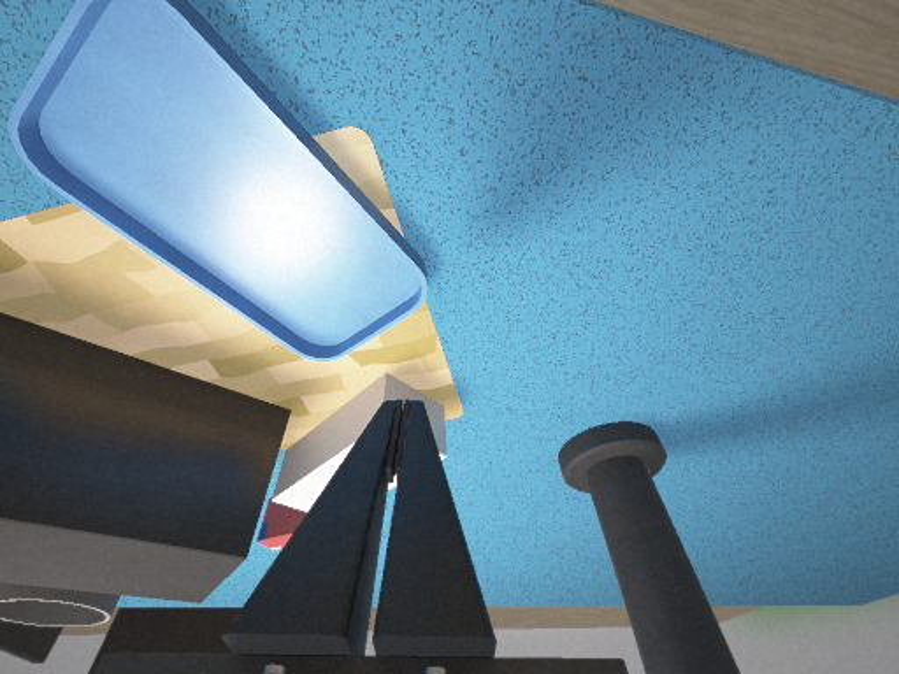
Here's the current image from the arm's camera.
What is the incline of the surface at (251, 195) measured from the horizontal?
roughly 0 deg

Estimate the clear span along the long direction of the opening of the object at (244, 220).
roughly 16.1 centimetres

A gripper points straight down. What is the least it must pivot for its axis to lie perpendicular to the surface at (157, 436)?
roughly 90 deg

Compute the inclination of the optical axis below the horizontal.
roughly 48 deg

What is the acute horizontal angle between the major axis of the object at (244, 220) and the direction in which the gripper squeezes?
roughly 54 deg

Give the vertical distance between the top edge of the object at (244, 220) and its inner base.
roughly 1.1 centimetres

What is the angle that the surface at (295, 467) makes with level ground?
roughly 90 deg

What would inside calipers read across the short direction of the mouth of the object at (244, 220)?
roughly 9.0 centimetres

